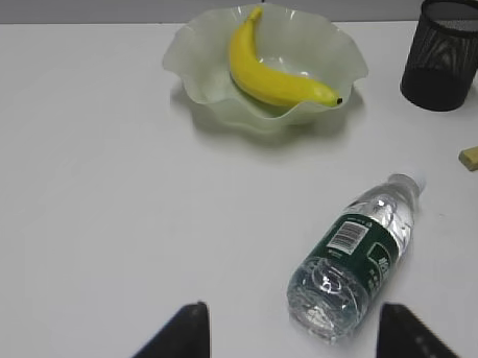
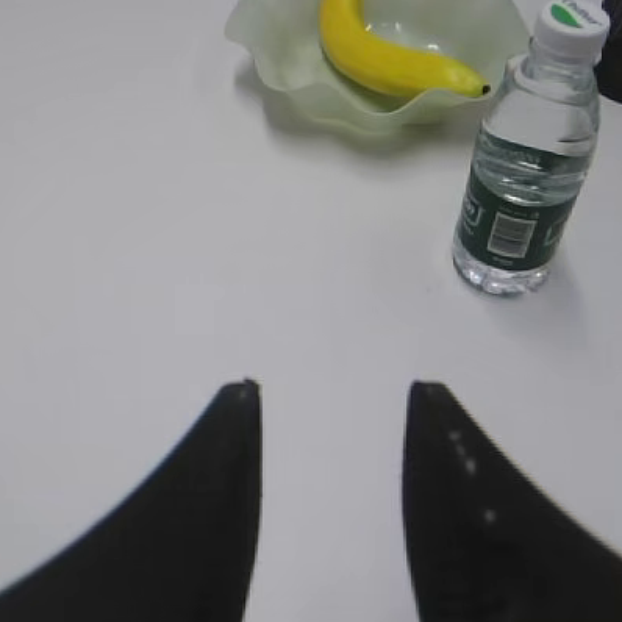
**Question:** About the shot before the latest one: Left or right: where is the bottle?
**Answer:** Right.

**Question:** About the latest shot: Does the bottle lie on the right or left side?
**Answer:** Right.

